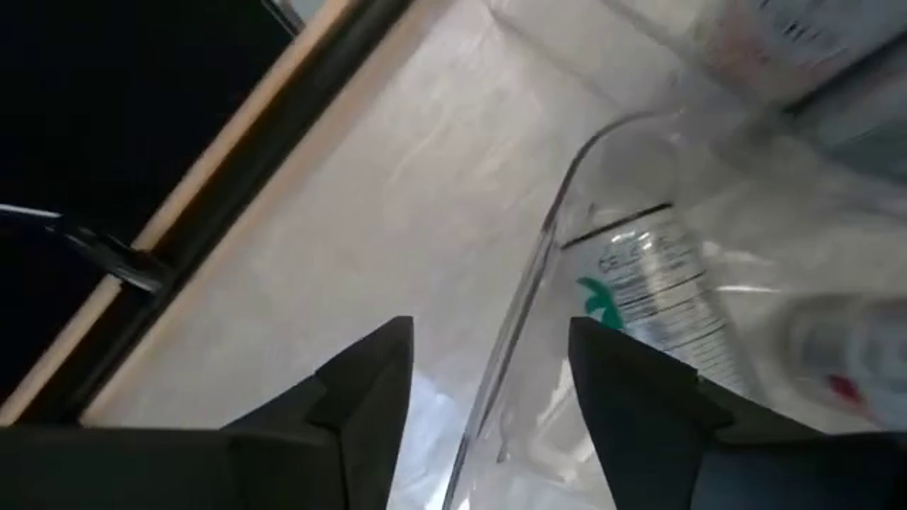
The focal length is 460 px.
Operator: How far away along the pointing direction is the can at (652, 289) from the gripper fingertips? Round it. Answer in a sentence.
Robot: The axial distance from the jaws to the can at (652, 289) is 8 cm.
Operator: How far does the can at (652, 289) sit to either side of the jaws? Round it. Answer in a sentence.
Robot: The side offset from the fingertips to the can at (652, 289) works out to 7 cm to the right.
